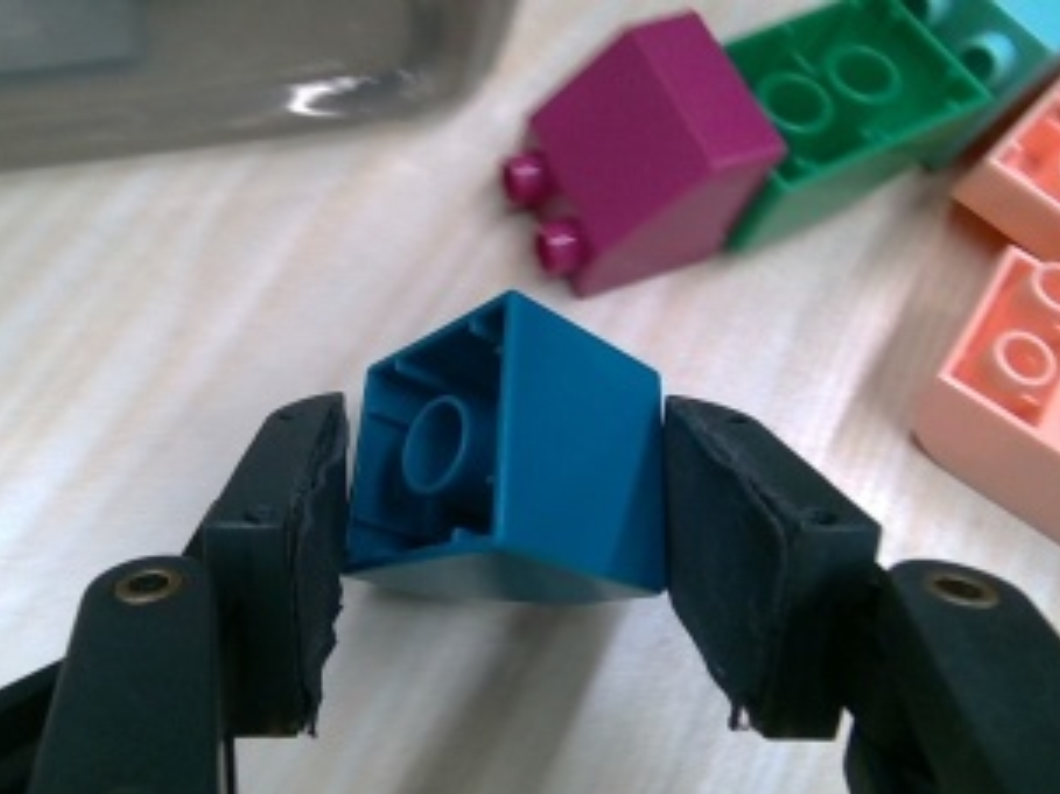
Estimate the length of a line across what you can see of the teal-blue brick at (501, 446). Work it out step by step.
True span ~ 4.0 cm
Edge pixels: (359, 441), (663, 452)
Span in pixels = sqrt((663 - 359)**2 + (452 - 441)**2) = 304 px
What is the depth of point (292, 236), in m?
0.14
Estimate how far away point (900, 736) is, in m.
0.07
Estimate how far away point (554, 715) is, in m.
0.12
